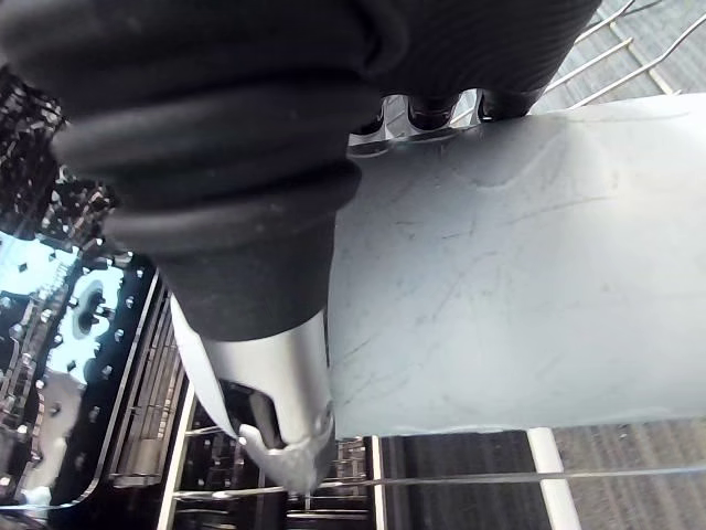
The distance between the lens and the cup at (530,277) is 8 cm.
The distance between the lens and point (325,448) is 8 cm.
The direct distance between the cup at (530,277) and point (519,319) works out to 1 cm.
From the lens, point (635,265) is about 8 cm away.
